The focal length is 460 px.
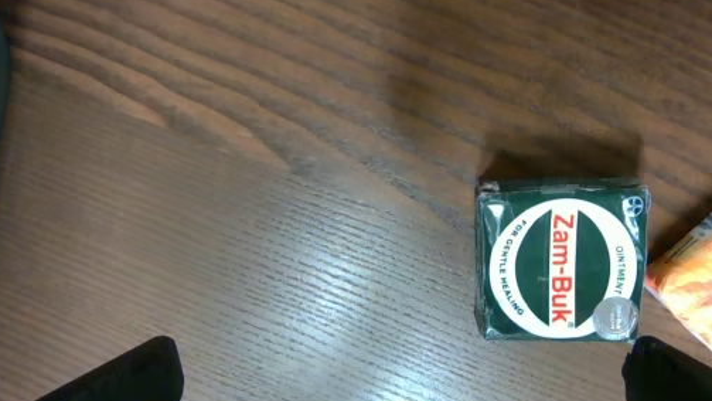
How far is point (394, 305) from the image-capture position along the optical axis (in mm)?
212

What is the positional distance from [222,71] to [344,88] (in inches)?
2.16

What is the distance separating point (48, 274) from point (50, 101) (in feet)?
0.284

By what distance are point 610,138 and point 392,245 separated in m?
0.103

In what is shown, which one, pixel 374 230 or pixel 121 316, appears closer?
pixel 374 230

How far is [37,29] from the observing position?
8.73 inches

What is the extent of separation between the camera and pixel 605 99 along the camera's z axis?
0.177 meters

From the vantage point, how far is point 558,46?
0.177m

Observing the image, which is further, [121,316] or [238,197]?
[121,316]

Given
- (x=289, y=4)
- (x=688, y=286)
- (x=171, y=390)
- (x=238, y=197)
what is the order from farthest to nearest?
1. (x=238, y=197)
2. (x=289, y=4)
3. (x=688, y=286)
4. (x=171, y=390)

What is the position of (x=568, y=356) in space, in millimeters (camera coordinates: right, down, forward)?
(97, 71, 200)

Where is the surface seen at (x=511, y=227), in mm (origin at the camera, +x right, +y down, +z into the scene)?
(59, 10, 169)

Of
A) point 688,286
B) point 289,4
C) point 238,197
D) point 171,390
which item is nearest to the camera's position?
point 171,390

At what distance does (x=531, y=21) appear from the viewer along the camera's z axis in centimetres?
17.8

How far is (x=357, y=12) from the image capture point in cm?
19.1

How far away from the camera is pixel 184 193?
8.75 inches

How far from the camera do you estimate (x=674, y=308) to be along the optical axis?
0.165 meters

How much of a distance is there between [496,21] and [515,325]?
0.121 metres

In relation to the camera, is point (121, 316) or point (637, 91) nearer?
point (637, 91)

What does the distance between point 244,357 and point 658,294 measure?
189mm

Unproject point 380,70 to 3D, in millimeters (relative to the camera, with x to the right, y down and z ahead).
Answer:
(11, -55, 194)

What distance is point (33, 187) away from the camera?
23.8 centimetres

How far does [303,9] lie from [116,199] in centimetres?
12.6
